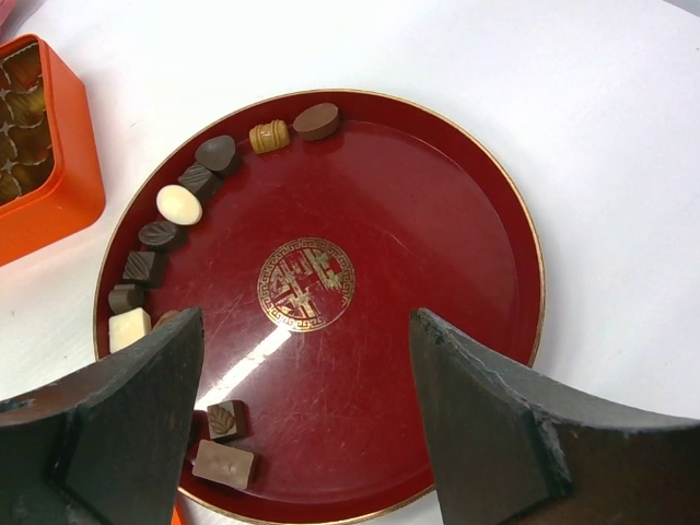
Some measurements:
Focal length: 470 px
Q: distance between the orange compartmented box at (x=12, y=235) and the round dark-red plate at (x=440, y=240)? Around 33.0 centimetres.
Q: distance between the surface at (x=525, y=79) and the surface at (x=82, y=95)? Around 39.5 centimetres.
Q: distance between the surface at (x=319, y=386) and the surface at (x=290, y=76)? Around 26.9 centimetres.
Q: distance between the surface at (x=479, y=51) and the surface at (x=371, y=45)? Around 9.0 centimetres.
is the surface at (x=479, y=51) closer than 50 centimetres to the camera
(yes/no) Yes.
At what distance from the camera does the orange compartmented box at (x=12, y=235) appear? Around 35.2 centimetres.
